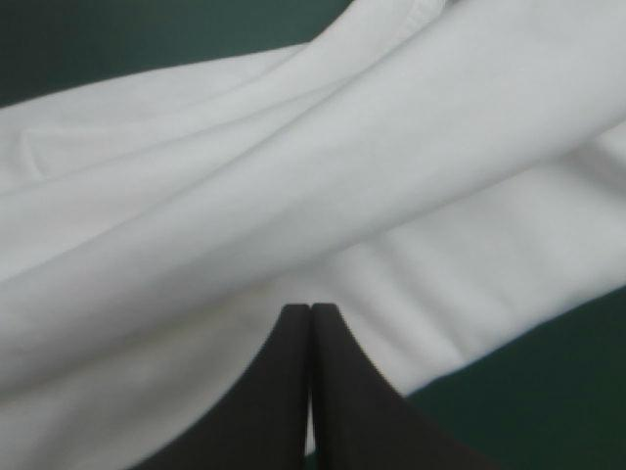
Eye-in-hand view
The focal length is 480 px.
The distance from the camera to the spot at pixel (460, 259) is 7.1 inches.
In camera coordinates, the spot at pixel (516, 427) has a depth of 7.6 inches.
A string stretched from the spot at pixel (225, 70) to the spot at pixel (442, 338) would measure 4.9 inches.
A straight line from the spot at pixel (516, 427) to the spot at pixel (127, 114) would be 7.4 inches long.
